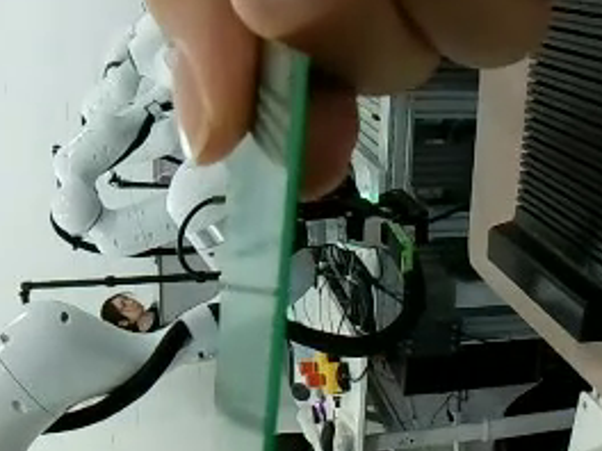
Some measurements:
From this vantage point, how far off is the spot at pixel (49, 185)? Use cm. Close to 488.7 cm.
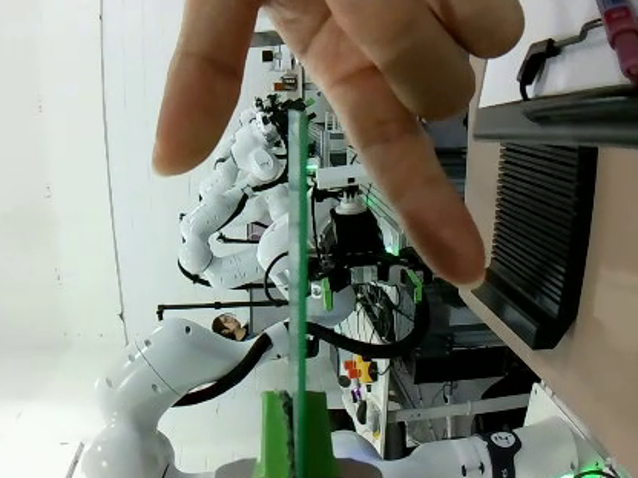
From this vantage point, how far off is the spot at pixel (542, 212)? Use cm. Close to 57.9 cm.
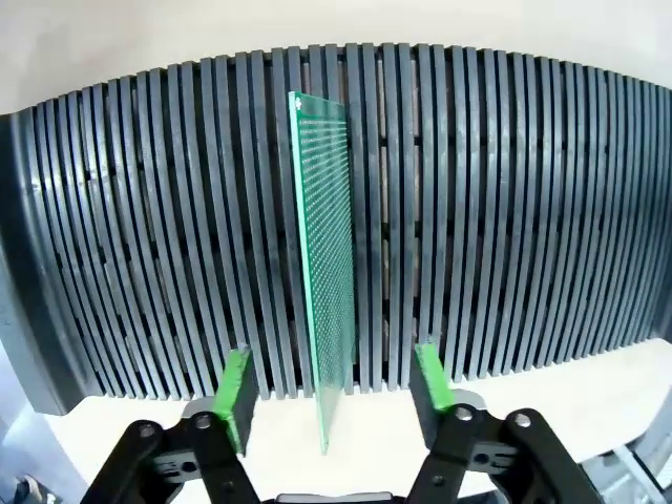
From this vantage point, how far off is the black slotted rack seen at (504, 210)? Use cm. Close to 17.8 cm.
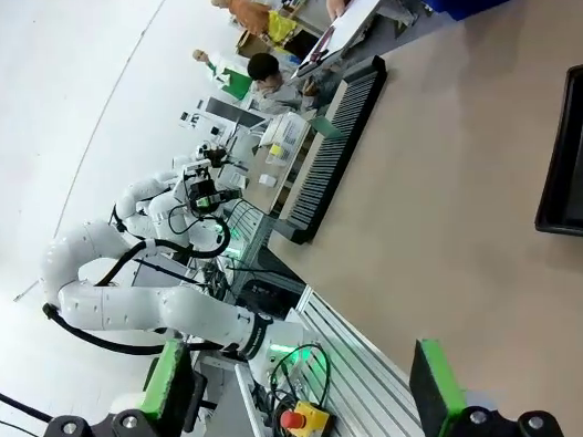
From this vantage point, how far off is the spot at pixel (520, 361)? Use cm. Close to 31.0 cm.
